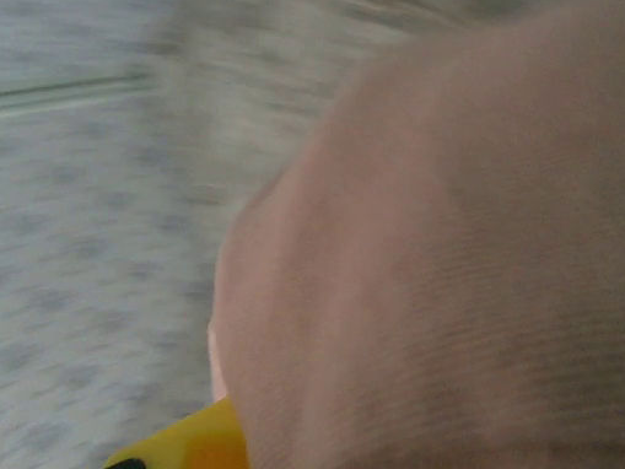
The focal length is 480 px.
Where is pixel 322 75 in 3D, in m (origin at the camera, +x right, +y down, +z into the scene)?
(0.008, -0.128, 0.382)

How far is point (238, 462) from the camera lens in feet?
0.235

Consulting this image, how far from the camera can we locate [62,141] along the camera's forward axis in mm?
712

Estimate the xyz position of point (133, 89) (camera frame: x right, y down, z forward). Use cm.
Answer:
(-29.2, -23.7, 76.7)

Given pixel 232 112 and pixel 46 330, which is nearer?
pixel 232 112

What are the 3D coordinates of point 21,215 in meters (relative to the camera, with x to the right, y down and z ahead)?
(-0.415, -0.027, 0.673)

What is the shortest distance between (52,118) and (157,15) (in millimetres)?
239

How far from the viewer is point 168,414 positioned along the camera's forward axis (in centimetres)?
73.0

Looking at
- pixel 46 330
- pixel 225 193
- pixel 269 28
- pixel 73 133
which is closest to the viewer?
pixel 269 28

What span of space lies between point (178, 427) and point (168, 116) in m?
0.688

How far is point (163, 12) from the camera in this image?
602 mm

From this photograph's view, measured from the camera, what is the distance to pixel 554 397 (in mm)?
58

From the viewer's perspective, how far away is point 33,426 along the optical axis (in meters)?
0.644

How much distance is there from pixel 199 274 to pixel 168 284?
0.171 feet

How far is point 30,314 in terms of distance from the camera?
66.1cm

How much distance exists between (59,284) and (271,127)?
428 millimetres

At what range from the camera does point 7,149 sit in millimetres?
675

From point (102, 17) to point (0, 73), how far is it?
0.172 m

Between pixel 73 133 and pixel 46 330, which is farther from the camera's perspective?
pixel 73 133

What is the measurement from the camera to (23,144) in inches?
27.00

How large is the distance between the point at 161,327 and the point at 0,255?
9.66 inches

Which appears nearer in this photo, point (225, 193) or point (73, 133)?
point (225, 193)

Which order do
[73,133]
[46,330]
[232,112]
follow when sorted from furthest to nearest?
[73,133] → [46,330] → [232,112]
